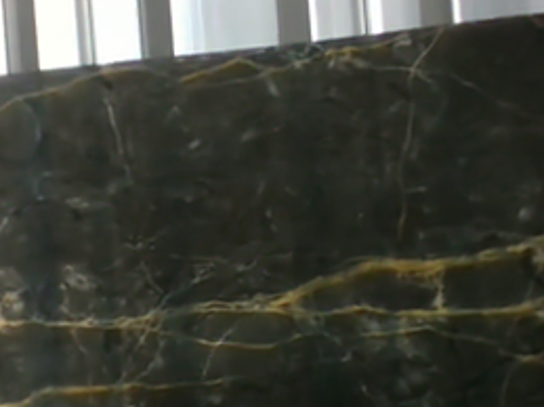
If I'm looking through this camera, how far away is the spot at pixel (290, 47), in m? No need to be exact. 0.27 m.
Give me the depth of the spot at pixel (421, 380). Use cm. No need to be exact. The depth is 27 cm.
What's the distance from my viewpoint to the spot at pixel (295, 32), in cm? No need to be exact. It's roughly 27 cm from the lens.
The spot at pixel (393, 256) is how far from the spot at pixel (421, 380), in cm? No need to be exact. Close to 4 cm.
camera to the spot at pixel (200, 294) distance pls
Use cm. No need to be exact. It's about 27 cm away.
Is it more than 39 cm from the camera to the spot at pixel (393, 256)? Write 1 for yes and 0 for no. 0
